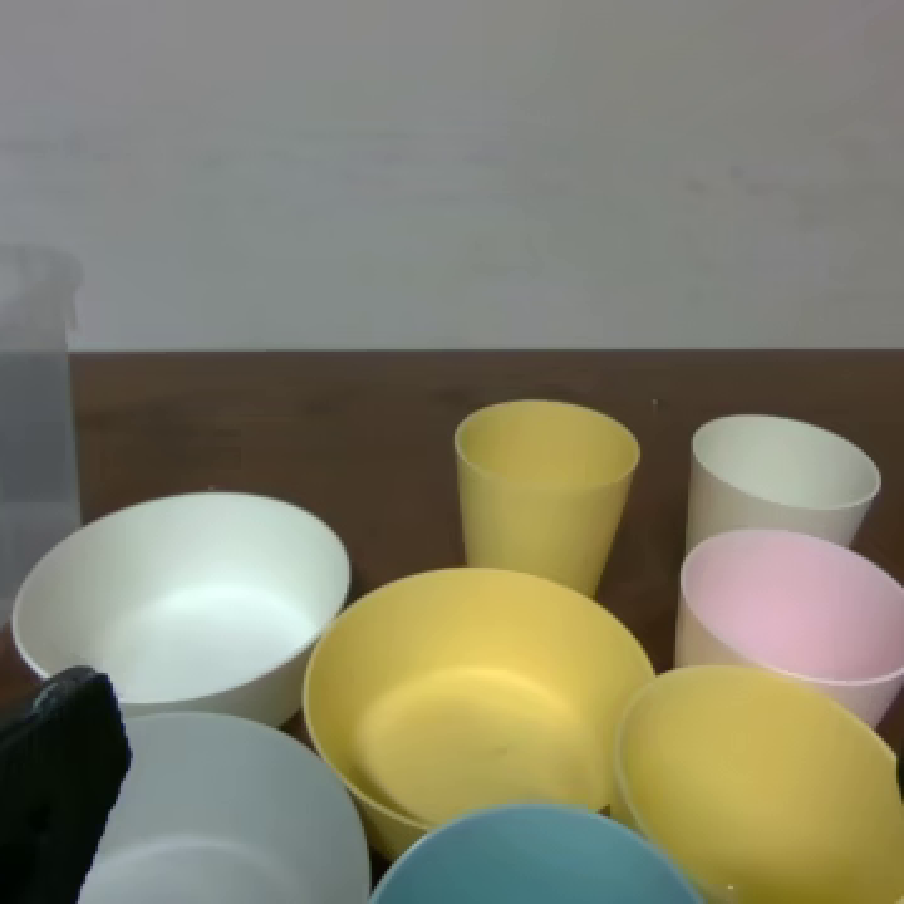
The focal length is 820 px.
side shift to align with the pink cup located at column 794, row 606 (centimeters)	11.0 right
in-plane offset from the gripper's centerline to the light blue cup located at column 526, row 852 (centimeters)	0.6 right; 9.7 down
lateral correction for the white bowl located at column 187, row 598 (centimeters)	13.8 left
approach-axis distance from the fingertips to the pink cup located at column 794, row 606 (centimeters)	18.4
the white bowl located at column 187, row 598 forward offset from the jaw tips along the approach axis (centimeters)	22.4
gripper approach offset of the yellow bowl located at column 475, row 669 (centimeters)	19.5
the light blue cup located at column 526, row 852 camera depth (centimeters)	19.3
